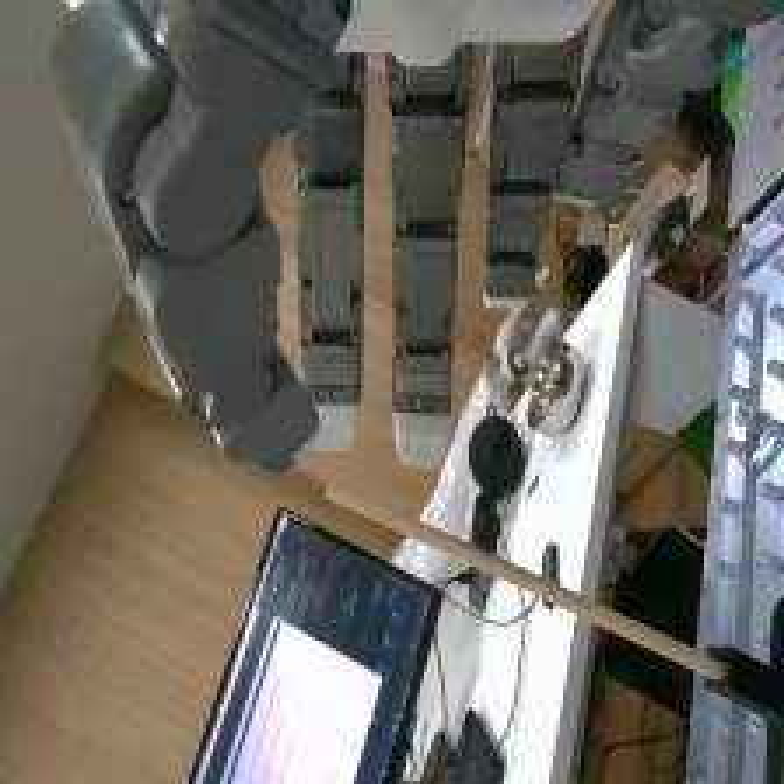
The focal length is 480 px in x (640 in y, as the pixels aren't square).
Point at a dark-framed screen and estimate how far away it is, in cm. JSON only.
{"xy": [316, 586], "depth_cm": 85.6}
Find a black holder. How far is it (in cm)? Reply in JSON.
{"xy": [754, 680], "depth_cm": 15.1}
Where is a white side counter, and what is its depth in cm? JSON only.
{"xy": [593, 411], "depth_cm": 62.8}
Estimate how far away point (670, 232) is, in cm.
184.3
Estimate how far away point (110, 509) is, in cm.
250.8
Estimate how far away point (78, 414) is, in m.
2.52
